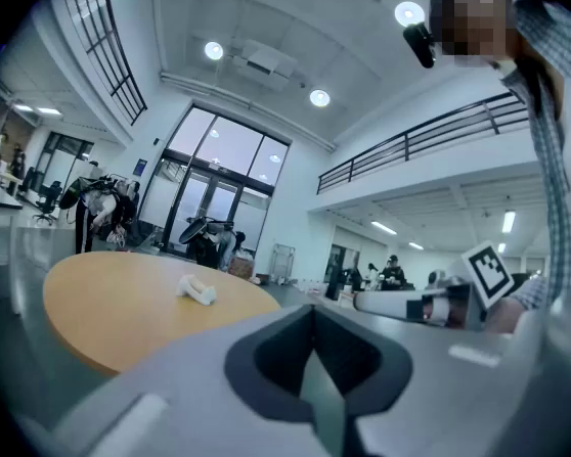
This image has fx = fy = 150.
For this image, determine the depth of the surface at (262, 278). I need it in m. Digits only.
4.22

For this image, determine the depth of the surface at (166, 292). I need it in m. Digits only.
0.53

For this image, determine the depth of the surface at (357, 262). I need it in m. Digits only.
5.35

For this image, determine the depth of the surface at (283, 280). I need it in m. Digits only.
4.43

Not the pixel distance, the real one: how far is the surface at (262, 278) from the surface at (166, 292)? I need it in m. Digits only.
3.86

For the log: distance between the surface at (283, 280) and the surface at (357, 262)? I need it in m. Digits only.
2.92

